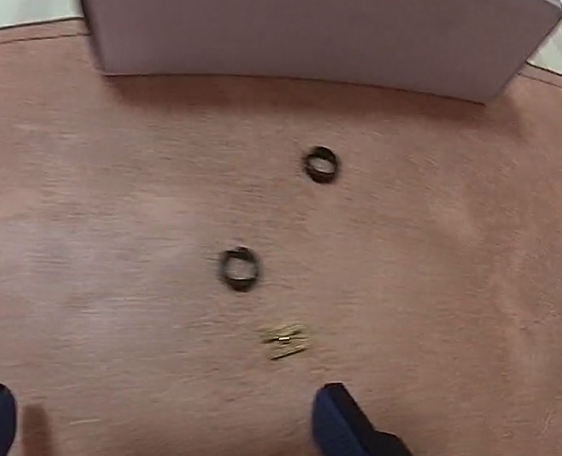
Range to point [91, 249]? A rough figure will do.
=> 135 mm from the camera.
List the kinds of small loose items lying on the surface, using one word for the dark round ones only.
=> Rings
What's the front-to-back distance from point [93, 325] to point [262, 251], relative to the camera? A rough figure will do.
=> 22 mm more distance.
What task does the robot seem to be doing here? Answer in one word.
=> Sorting
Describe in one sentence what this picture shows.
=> Two dark rings and a small gold-coloured item lie on a brownish surface in front of a greyish box-like object, with dark gripper tips at the bottom edge.
